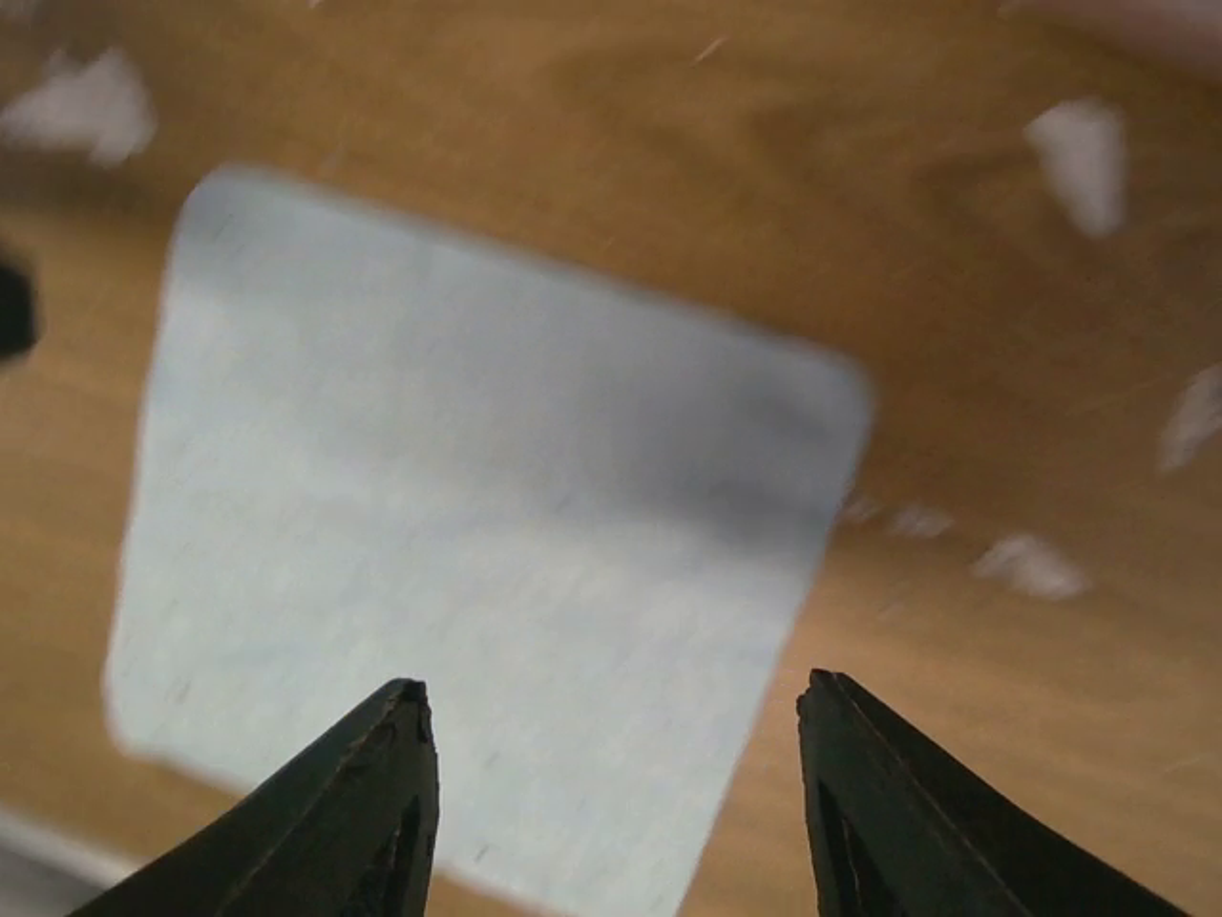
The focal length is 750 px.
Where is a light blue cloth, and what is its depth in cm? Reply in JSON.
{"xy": [537, 488], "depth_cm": 14.8}
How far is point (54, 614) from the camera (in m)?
0.173
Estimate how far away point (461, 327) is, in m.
0.144
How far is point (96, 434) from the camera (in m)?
0.162
